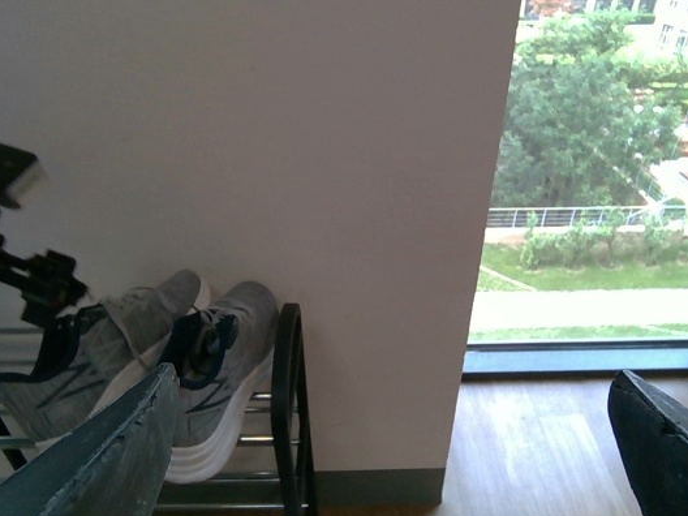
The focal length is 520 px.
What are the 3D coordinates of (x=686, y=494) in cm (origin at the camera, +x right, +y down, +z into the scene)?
(5.2, 3.6, 7.7)

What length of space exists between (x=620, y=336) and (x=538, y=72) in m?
0.71

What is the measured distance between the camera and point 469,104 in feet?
1.72

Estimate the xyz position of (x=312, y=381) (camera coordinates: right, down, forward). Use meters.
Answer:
(-0.045, 0.175, 0.734)

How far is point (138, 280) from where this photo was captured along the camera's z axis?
2.075ft

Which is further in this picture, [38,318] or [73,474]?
[38,318]

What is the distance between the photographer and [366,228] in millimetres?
601

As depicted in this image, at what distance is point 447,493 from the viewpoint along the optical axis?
0.96 metres

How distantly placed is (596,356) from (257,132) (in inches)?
42.22

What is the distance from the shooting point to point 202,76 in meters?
0.51

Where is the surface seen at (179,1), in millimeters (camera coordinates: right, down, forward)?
(-148, -231, 470)

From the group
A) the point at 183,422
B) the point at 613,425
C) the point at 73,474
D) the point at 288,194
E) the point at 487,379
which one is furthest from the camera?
the point at 487,379

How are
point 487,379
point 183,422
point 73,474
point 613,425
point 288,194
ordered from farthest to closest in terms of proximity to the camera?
point 487,379 > point 288,194 > point 183,422 > point 613,425 > point 73,474

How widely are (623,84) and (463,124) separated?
49.9cm

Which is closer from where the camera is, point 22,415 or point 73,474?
point 73,474

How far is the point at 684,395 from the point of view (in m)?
1.17

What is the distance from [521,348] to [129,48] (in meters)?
1.09

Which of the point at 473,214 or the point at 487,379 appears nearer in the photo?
the point at 473,214

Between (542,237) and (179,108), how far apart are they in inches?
31.57

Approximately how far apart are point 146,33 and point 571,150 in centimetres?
75.1

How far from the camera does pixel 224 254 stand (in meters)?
0.62

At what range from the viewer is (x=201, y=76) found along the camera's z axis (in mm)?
507

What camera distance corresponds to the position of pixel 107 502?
0.07 metres
